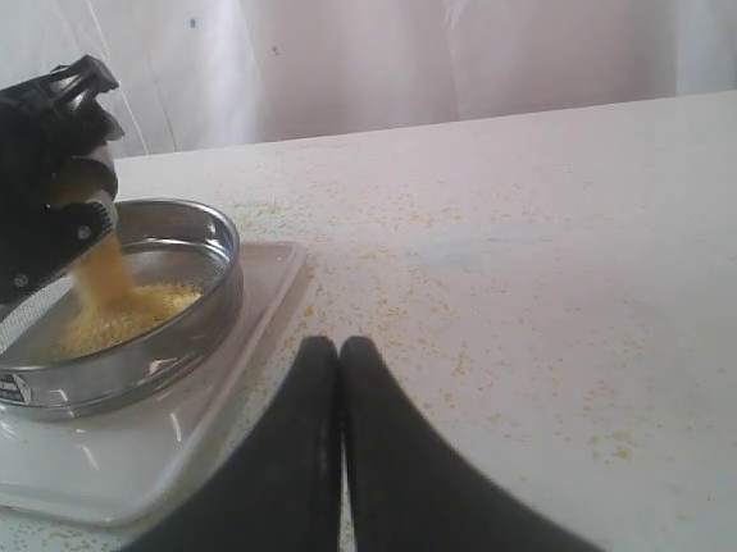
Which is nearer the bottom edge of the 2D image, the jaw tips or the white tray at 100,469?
The white tray at 100,469.
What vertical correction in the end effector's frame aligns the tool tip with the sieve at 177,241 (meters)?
0.133 m down.
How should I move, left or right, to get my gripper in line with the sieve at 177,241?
Left.
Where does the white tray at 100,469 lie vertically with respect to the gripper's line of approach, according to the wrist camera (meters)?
0.180 m down.
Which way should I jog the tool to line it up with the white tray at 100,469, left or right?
Left.
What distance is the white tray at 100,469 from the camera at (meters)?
About 0.354 m.
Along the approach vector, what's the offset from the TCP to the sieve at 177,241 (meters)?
About 0.403 m.
